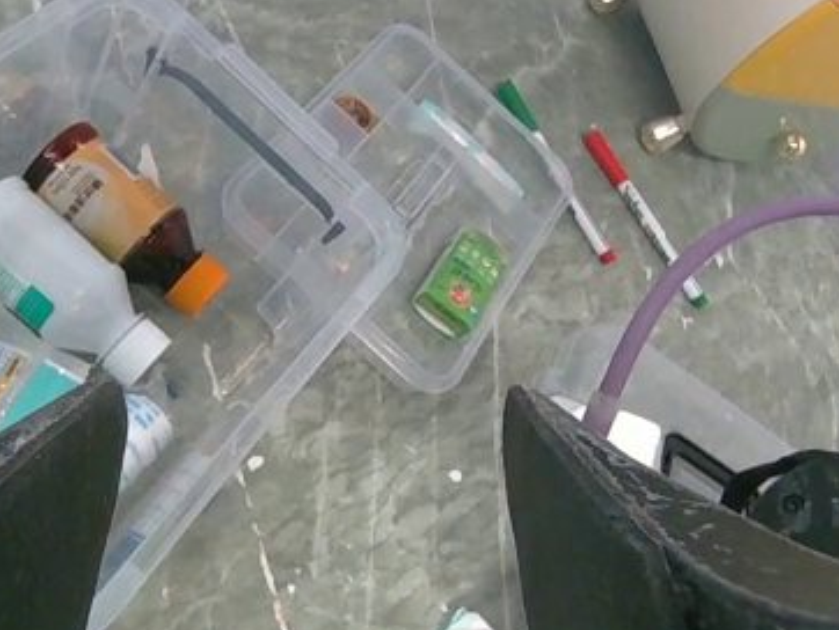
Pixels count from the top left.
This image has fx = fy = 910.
depth to the brown bottle at <114, 209>:
0.406 meters
the white bottle at <12, 244> lateral displacement:
left by 0.142 meters
lateral correction for the brown bottle at <114, 209>:
left
tool tip to the white bottle at <12, 244> along axis:
0.176 meters
